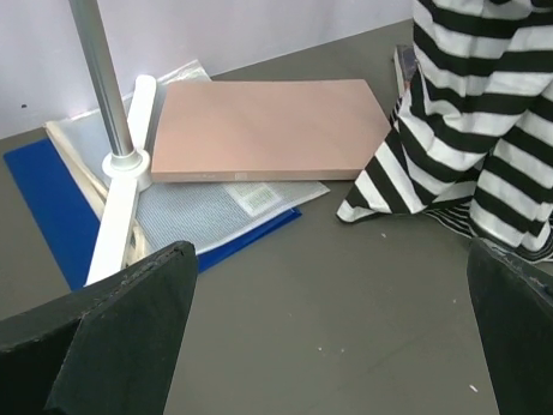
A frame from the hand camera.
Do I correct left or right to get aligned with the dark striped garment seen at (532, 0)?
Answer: Right!
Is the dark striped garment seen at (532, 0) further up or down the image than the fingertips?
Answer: The dark striped garment seen at (532, 0) is further up in the image.
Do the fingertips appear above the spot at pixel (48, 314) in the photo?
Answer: Yes.
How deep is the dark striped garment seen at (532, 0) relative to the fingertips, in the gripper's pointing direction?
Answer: Close to 9.5 in.
